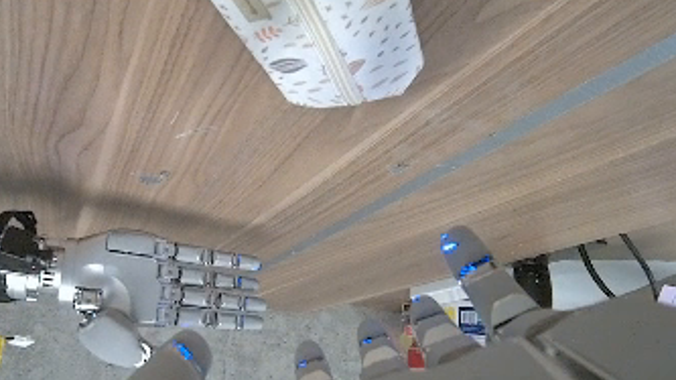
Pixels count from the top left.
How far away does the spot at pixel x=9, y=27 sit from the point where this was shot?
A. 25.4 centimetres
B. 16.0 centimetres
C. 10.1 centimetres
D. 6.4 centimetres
A. 25.4 centimetres

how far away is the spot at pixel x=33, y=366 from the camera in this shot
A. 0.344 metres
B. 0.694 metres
B. 0.694 metres

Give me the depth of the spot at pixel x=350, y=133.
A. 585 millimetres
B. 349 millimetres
B. 349 millimetres

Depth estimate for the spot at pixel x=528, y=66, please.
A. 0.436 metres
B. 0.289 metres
B. 0.289 metres

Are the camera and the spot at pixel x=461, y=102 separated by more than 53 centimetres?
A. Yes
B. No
B. No

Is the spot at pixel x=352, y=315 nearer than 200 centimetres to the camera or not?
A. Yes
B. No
A. Yes

